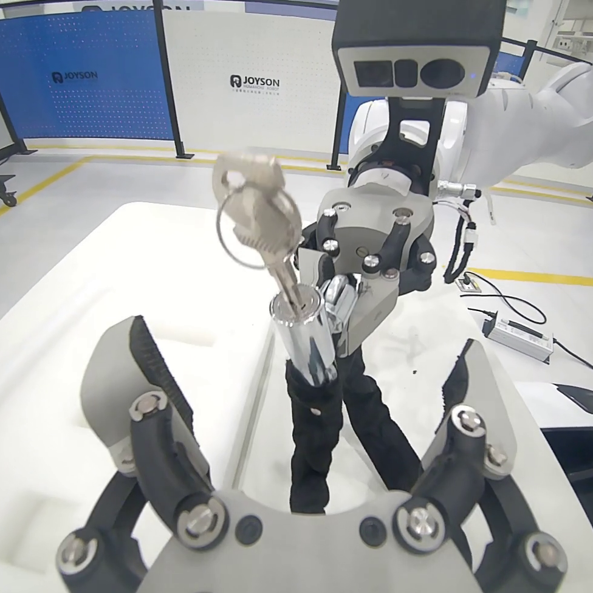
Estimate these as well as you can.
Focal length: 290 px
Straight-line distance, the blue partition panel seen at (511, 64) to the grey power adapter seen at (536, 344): 2697 mm.
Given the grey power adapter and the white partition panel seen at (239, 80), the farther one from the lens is the white partition panel.
